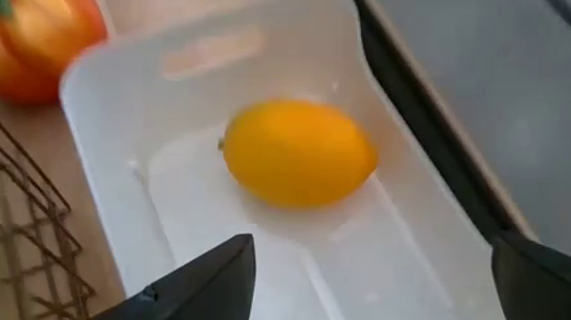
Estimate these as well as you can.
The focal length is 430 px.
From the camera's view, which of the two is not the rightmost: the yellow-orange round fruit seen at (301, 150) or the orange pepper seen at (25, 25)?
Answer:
the orange pepper
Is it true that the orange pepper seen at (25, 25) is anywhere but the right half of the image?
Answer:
yes
